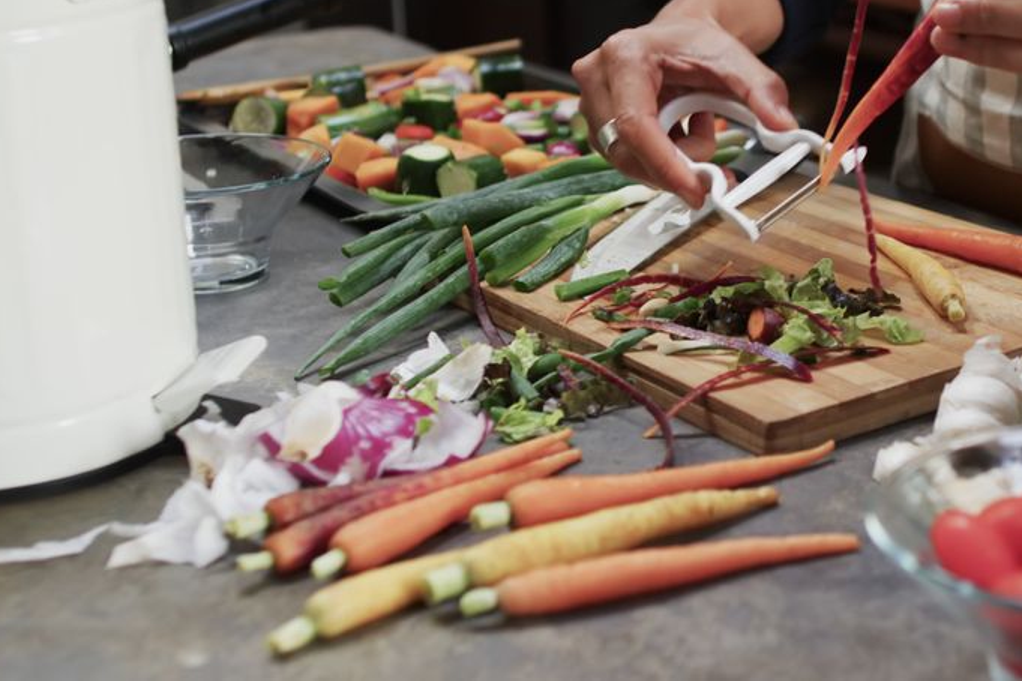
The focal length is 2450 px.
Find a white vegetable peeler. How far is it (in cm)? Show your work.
Pixel: (764, 174)
Edges: (659, 110), (815, 192)
Span in the image = sqrt((815 - 659)**2 + (192 - 110)**2) = 176 px
Real span ~ 7.7 cm
Distance from the camera = focal length * real span / span in the image = 2450 * 7.7 / 176 = 107.2 cm
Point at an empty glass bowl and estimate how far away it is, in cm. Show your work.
Pixel: (240, 201)
Edges: (195, 291), (273, 135)
Span in the image = sqrt((273 - 195)**2 + (291 - 135)**2) = 174 px
Real span ~ 7.8 cm
Distance from the camera = focal length * real span / span in the image = 2450 * 7.8 / 174 = 109.8 cm
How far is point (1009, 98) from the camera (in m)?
1.182
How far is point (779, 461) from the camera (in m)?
0.886
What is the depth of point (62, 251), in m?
0.844
